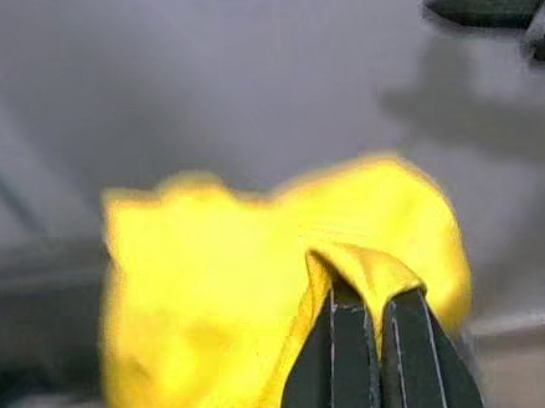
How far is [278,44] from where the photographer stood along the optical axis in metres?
0.593

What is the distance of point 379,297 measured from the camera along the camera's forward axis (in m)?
0.089

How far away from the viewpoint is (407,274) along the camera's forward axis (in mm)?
93

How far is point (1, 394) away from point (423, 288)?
1.264 ft

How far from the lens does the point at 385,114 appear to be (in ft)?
2.072

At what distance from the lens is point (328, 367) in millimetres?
78

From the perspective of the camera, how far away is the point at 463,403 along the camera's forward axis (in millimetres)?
70

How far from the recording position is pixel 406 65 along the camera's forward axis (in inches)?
22.97

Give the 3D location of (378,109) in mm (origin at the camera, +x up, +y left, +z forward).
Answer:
(118, -133, 629)

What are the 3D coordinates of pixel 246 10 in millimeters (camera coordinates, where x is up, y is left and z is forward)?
(216, 29, 570)

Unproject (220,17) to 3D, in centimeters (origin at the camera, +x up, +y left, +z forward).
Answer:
(21.1, 5.8, 57.9)

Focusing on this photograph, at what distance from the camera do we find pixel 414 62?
0.580m

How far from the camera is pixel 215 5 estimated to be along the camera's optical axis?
22.46 inches
